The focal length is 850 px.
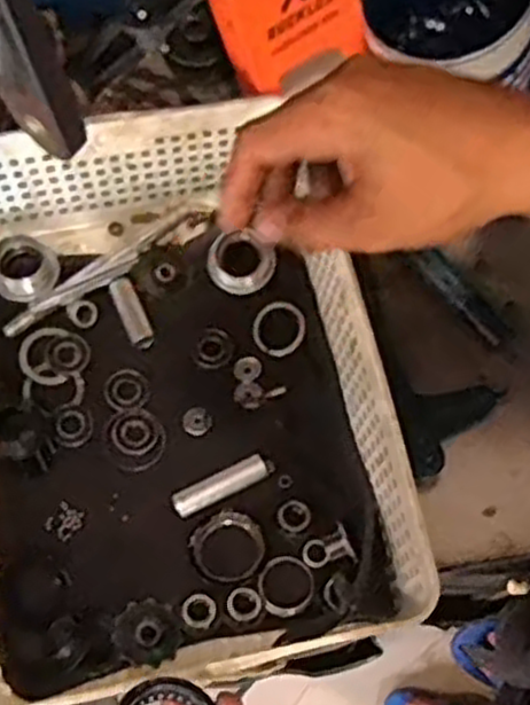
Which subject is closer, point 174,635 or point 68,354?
point 174,635

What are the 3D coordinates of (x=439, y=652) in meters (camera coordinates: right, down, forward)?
(0.269, 0.459, 1.244)

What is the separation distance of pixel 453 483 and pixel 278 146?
0.836 feet

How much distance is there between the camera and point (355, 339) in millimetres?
496

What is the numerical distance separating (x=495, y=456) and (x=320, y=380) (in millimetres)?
123

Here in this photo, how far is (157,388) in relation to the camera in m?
0.546

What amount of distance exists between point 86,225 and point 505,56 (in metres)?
0.282

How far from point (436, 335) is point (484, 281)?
0.161 feet

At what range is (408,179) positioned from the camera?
1.220 feet

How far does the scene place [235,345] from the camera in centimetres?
56.1

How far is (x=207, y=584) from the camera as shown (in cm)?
48.7

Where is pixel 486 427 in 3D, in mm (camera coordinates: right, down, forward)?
(144, 49, 547)

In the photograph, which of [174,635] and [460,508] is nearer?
[174,635]

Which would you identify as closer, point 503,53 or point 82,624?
point 82,624

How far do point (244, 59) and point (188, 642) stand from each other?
0.342m

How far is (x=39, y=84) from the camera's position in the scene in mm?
306

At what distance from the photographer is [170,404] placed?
1.780 ft

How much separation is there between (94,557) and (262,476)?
4.38 inches

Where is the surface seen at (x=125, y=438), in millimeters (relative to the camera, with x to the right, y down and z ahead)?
(-86, 54, 528)

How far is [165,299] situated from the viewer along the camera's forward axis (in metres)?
0.570

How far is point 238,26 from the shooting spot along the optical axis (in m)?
0.515
